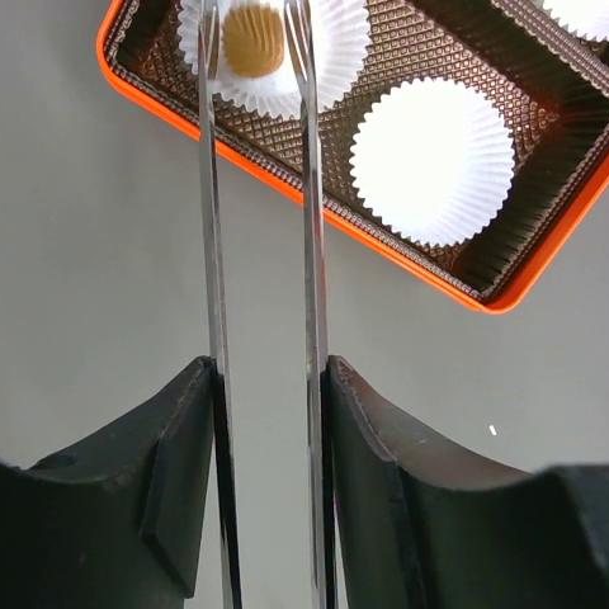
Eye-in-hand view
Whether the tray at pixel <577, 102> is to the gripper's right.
yes
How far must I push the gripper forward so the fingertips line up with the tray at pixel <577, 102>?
Ignoring sideways offset, the tray at pixel <577, 102> is ahead of the fingertips along the approach axis by 12.8 cm.
